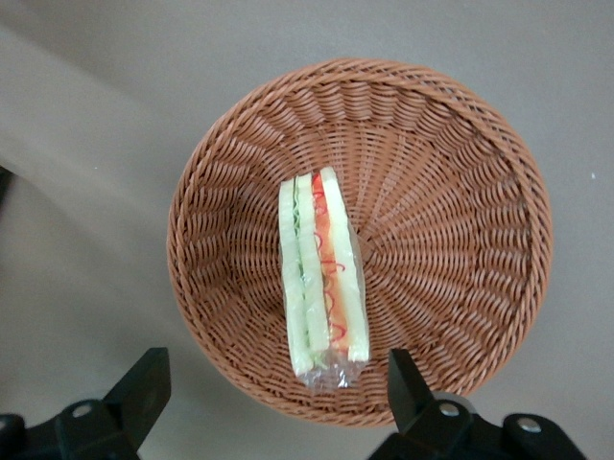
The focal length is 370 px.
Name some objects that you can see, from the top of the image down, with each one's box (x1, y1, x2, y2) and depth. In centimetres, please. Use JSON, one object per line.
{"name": "brown wicker basket", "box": [168, 59, 553, 426], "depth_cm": 31.1}
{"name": "wrapped sandwich", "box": [279, 168, 369, 391], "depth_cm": 24.5}

